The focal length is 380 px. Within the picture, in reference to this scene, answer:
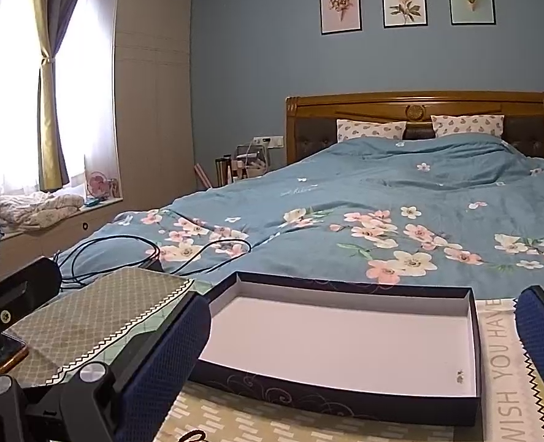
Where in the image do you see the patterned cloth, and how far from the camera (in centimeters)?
[297, 433], 25.8 centimeters

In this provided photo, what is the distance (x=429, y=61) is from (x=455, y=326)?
7.308 ft

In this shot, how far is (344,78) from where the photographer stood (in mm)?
2407

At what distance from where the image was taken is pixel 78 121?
2.493m

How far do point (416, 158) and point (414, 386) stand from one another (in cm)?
175.1

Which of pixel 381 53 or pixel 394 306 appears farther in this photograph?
pixel 381 53

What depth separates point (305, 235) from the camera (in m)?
0.833

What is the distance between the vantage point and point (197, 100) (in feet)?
10.014

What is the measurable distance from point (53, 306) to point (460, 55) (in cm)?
242.4

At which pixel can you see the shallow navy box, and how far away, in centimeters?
(352, 345), 36.3 centimeters

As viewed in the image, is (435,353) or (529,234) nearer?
(435,353)

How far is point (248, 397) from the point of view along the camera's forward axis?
30.4cm

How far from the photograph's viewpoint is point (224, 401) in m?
0.301

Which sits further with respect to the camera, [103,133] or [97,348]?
[103,133]

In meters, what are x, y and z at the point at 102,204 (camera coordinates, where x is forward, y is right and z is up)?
(2.436, -1.194, 0.092)

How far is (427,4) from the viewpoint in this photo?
1.997 m

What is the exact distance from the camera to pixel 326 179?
5.421 ft

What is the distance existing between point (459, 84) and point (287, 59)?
4.035 feet

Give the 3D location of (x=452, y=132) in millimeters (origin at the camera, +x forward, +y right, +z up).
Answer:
(1932, 1018, 505)
